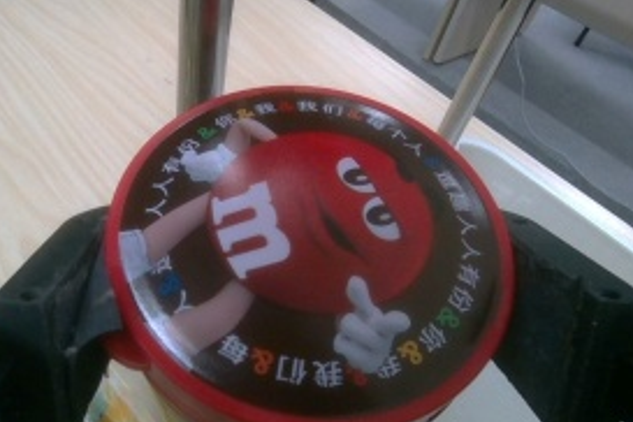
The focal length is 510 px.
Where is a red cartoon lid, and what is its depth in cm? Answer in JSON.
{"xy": [307, 239], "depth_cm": 7.8}
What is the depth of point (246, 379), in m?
0.067
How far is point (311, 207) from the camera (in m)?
0.081
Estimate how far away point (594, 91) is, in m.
1.841
